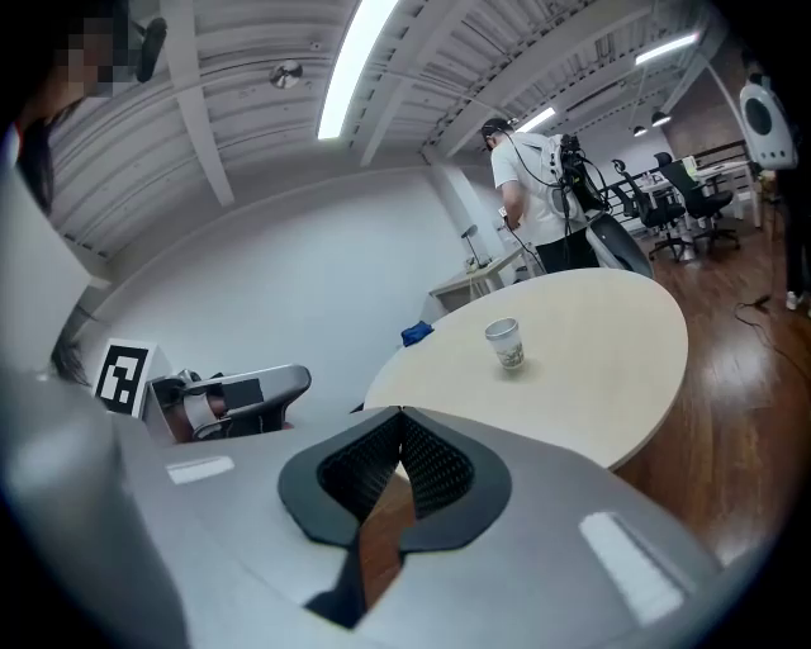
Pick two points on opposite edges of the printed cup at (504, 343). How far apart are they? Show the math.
True size ≈ 10.4 cm
Edge pixels: (499, 319), (509, 368)
Apparent size = √((509 − 499)² + (368 − 319)²) = 50 px
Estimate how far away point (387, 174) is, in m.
2.262
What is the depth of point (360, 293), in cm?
201.2
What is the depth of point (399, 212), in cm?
230.0
